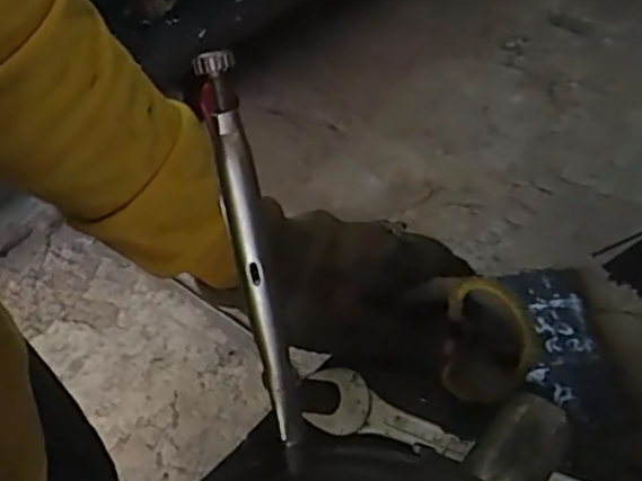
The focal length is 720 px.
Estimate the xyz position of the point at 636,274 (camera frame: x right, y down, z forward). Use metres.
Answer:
(0.645, 0.069, 1.518)

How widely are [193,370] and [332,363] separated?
1.03 meters

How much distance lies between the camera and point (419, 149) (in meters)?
1.81

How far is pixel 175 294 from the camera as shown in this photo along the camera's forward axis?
148.8 cm

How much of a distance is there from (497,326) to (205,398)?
3.393 feet

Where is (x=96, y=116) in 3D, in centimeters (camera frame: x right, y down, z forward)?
(-10.1, -5.6, 32.1)

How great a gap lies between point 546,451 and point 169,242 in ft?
0.64

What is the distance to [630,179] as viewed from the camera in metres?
1.68

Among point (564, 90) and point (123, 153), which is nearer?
point (123, 153)

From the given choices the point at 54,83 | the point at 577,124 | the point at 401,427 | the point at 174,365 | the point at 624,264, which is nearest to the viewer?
the point at 54,83

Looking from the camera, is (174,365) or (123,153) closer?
(123,153)

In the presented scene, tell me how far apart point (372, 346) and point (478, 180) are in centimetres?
142.6

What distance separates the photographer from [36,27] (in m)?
0.29

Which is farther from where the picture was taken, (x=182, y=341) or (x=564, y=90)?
(x=564, y=90)

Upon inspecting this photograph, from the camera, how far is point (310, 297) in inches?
14.31

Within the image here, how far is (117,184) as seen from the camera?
13.10 inches

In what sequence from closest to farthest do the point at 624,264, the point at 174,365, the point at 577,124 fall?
the point at 174,365 → the point at 624,264 → the point at 577,124

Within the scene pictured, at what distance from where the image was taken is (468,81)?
1957mm

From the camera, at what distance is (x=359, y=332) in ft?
1.21

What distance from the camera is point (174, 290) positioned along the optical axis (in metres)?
1.49

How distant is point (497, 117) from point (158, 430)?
113.1 centimetres

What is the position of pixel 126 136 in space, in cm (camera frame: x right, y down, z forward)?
(-8.8, -4.7, 32.5)

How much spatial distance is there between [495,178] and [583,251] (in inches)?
11.09
